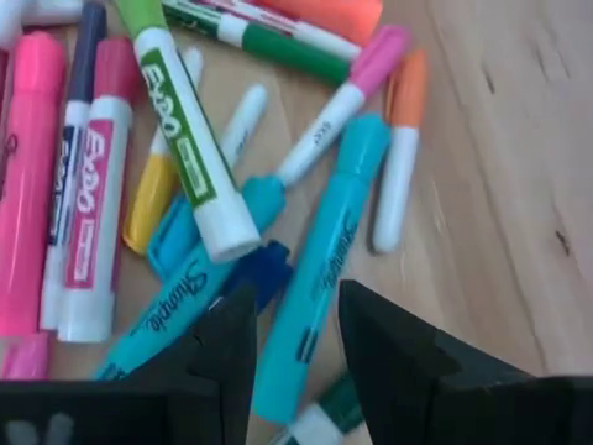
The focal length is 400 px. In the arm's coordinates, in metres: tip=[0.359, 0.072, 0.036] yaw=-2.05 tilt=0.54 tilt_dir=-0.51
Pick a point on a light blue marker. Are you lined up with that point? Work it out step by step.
Light blue marker: at (323, 267)
Going straight down, the gripper lands at: (287, 294)
Offset right in the picture ≈ 0.013 m
Offset up in the picture ≈ 0.010 m
Picture right, in the arm's axes = (cos(yaw), sin(yaw)) = (cos(-2.05), sin(-2.05)) = (-0.461, -0.887)
Picture up, in the arm's axes = (-sin(yaw), cos(yaw)) = (0.887, -0.461)
Move = offset right × picture right + offset up × picture up = 0.013 × (-0.461, -0.887) + 0.010 × (0.887, -0.461) = (0.003, -0.016) m
Target = tip + move = (0.359, 0.072) + (0.003, -0.016) = (0.362, 0.056) m
Distance to move = √(0.003² + (-0.016)²) = 0.016 m
Lined up (within 0.02 m)? 0.016 < 0.02, so yes
